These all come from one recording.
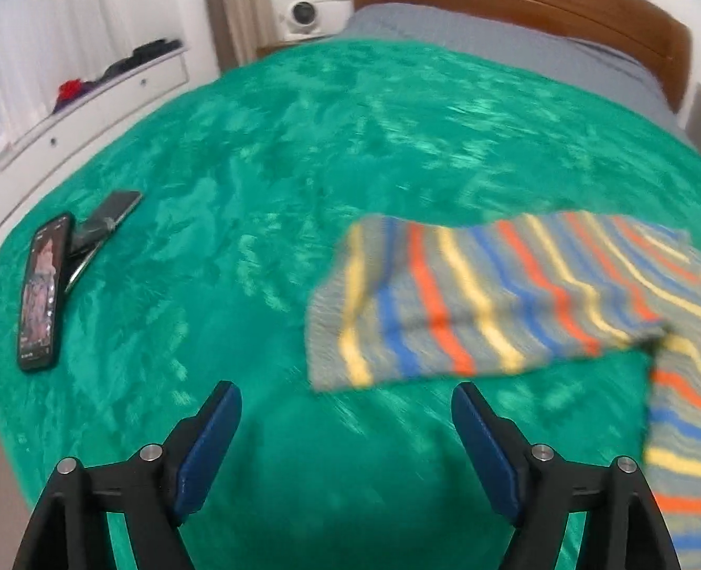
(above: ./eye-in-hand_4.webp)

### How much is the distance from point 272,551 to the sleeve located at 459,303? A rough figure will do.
16 centimeters

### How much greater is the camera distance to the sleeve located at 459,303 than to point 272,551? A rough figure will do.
8 centimeters

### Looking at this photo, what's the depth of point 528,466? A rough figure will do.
6 centimeters

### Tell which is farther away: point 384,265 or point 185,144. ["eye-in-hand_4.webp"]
point 185,144

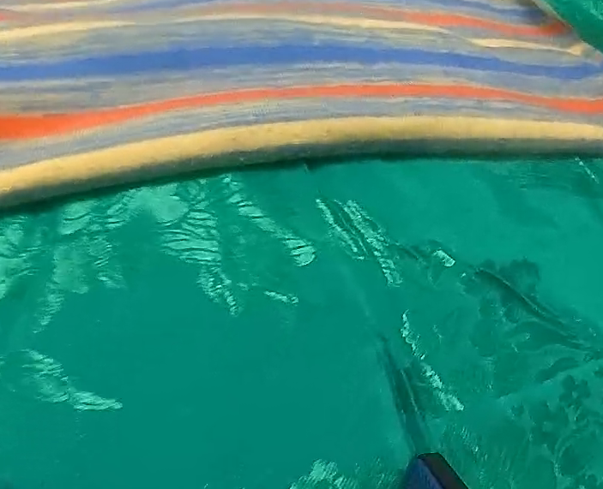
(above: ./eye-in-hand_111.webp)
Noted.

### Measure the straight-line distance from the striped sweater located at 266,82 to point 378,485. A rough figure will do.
16 centimeters

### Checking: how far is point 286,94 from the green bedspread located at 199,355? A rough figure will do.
12 centimeters

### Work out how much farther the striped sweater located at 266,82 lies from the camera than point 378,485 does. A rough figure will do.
9 centimeters

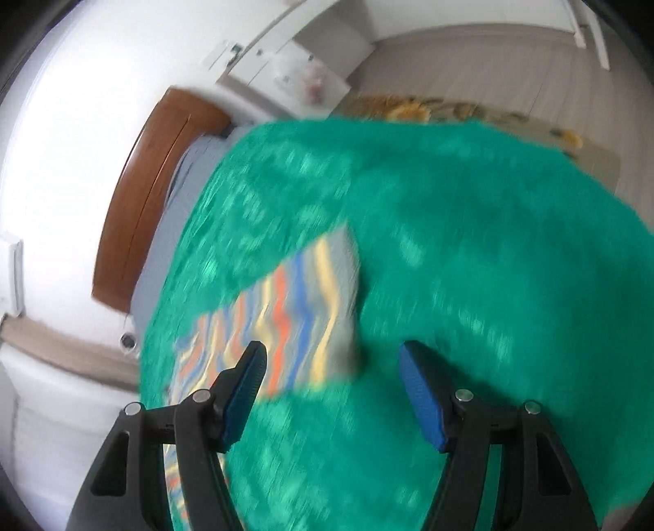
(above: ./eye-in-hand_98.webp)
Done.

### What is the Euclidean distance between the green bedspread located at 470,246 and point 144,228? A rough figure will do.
190 centimeters

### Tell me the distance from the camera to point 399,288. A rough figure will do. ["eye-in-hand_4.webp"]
19 centimeters

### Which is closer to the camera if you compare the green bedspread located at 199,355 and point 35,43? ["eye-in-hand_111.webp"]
the green bedspread located at 199,355

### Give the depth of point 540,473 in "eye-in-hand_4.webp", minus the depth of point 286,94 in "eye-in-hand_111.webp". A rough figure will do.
-15 centimeters

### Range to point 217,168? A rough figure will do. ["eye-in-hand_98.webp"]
82 centimeters

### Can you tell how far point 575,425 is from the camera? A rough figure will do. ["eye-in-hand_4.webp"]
13 centimeters

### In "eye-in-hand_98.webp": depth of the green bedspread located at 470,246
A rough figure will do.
11 centimeters

